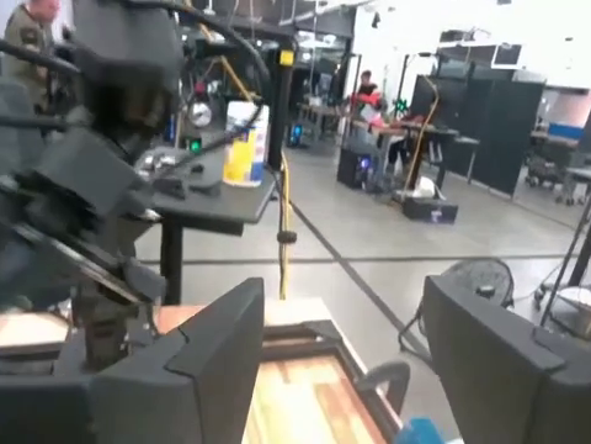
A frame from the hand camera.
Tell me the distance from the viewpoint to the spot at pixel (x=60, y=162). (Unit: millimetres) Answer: About 249 millimetres.
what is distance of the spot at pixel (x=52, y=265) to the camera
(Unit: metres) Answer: Looks like 0.250 metres.
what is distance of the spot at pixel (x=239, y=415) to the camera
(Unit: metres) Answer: Close to 0.080 metres.
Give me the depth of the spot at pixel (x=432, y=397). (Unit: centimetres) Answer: Maybe 181.6 centimetres.
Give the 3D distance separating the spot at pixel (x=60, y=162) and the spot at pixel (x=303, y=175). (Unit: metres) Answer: Approximately 5.255 metres.
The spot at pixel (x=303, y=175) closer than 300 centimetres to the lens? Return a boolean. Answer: False
